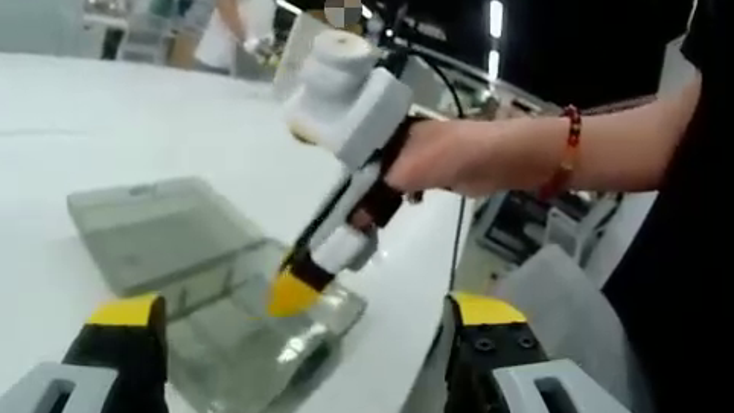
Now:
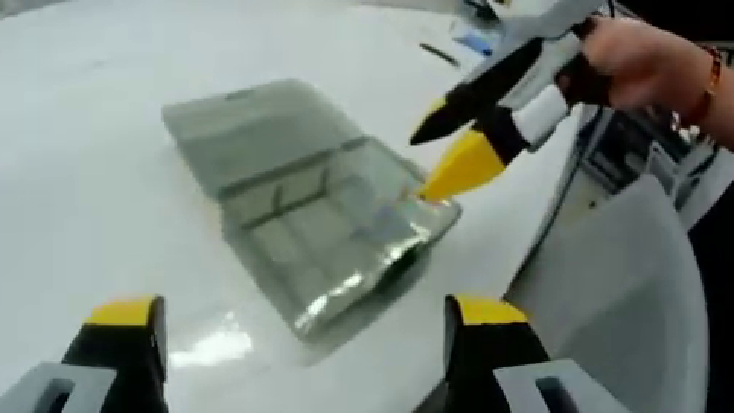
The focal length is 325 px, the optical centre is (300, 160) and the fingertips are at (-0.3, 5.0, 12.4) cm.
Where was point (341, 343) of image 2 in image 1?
out of view
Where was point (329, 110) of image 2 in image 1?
[230, 211]
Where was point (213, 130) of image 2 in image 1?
[118, 224]
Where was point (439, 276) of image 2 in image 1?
[352, 367]
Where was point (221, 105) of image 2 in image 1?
[125, 199]
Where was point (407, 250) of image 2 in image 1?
[319, 344]
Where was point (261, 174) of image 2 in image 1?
[167, 275]
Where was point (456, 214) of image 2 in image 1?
[361, 305]
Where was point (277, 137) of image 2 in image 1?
[181, 237]
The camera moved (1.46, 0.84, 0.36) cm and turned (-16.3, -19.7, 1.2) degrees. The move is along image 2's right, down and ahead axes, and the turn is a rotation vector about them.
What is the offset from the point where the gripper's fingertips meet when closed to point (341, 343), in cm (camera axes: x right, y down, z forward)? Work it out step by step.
Match in image 1: out of view, so can't triangulate
Estimated depth ≈ 19.4 cm
Right of the camera ≈ 2.8 cm
Down from the camera ≈ 12.4 cm
Offset = (right, down, depth) - fingertips = (2.8, 12.4, 19.4) - (-0.3, 5.0, 12.4) = (3.1, 7.4, 7.0) cm
Between the fingers? no
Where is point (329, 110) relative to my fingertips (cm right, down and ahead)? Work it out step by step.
Match in image 1: (230, 211)
Lens distortion: too large to triangulate
Estimated depth ≈ 34.4 cm
Right of the camera = (x - centre x) * depth / focal length = (329 - 300) * 34.4 / 325 = 3.1 cm
Down from the camera = (y - centre y) * depth / focal length = (110 - 160) * 34.4 / 325 = -5.3 cm
Offset = (right, down, depth) - fingertips = (3.1, -5.3, 34.4) - (-0.3, 5.0, 12.4) = (3.4, -10.3, 22.0) cm
Between the fingers? no
